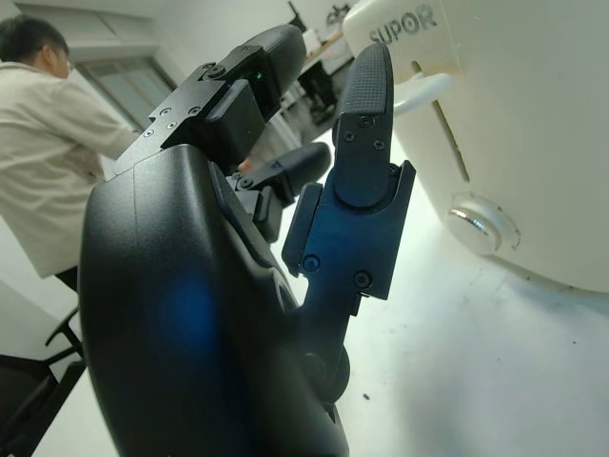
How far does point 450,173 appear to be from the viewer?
0.516 feet

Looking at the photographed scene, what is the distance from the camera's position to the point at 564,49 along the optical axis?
0.078 metres

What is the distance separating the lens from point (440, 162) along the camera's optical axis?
0.516 ft

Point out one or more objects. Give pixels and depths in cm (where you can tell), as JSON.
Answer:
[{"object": "white lever", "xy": [418, 90], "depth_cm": 11.2}, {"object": "light jacket", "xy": [56, 162]}, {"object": "round silver knob", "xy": [483, 224], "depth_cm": 14.8}]

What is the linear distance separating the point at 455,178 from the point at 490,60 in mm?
72

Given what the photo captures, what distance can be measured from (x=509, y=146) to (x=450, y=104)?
0.029m

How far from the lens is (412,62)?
12.1cm

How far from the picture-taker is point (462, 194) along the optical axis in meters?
0.161

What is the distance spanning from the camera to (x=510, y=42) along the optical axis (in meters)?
0.087

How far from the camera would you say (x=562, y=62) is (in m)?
0.081

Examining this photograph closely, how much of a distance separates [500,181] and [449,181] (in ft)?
0.104

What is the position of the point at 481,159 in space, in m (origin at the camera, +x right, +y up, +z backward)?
(0.086, 0.028, -0.131)

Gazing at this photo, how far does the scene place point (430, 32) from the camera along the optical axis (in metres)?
0.105

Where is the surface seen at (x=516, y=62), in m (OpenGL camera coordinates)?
(0.071, 0.051, -0.090)
